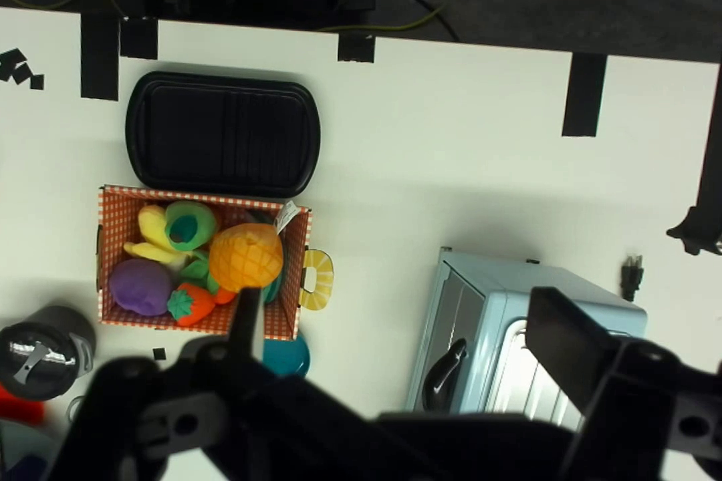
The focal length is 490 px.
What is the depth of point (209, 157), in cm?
69.0
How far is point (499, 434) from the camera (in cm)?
9.2
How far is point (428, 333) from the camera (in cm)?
72.9
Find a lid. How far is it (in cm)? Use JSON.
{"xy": [222, 131], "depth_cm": 68.2}
